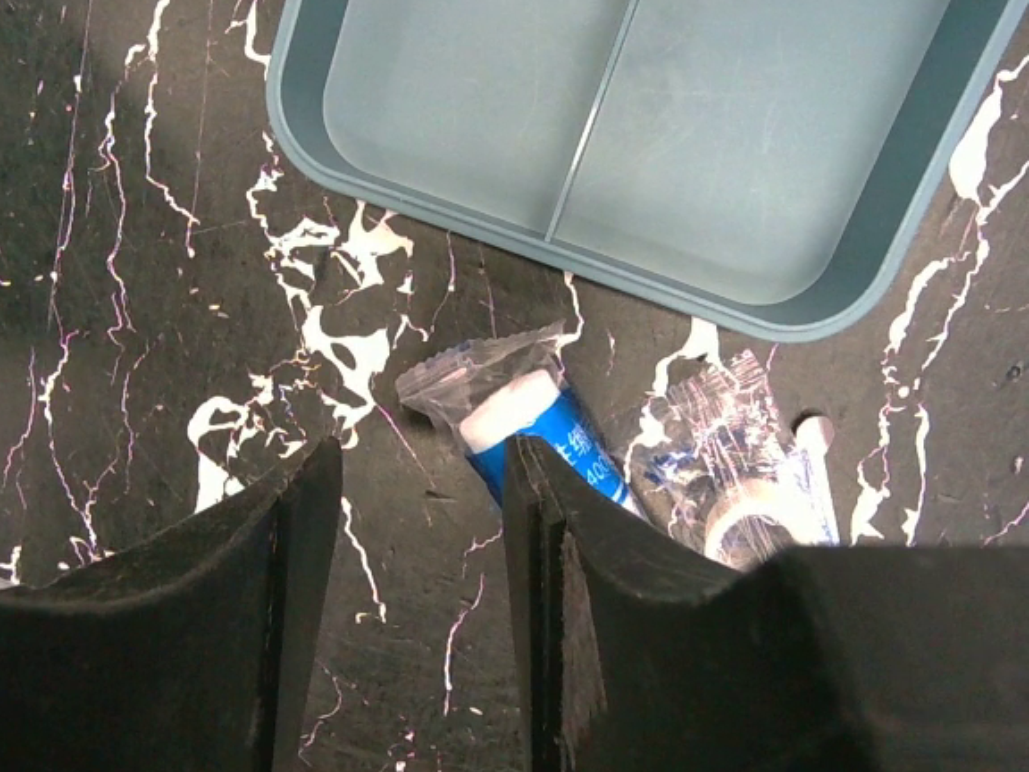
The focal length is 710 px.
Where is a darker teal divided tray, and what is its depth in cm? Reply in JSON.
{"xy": [710, 124], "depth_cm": 18.3}
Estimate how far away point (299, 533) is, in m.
0.109
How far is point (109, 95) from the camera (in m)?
0.206
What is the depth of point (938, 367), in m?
0.189
